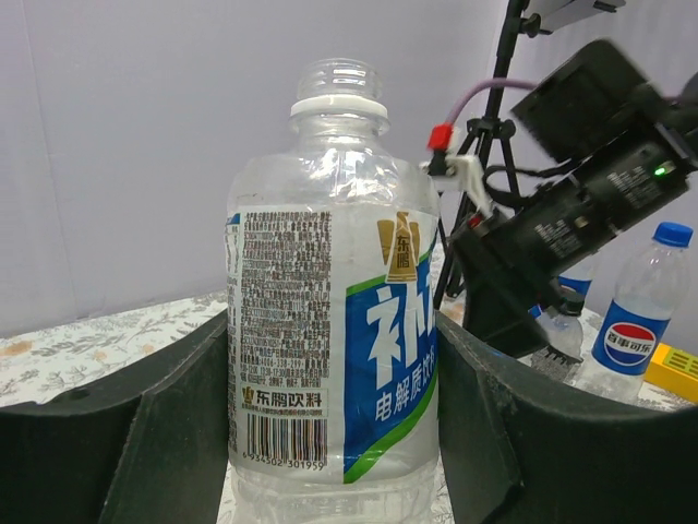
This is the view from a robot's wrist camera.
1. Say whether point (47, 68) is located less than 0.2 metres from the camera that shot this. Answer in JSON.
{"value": false}
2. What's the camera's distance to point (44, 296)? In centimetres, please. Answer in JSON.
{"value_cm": 57.9}
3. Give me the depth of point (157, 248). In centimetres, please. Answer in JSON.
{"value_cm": 64.3}
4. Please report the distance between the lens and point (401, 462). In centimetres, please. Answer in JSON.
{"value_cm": 10.5}
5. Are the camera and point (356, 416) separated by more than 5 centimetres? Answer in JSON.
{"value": true}
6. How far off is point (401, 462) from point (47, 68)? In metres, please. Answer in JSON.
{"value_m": 0.592}
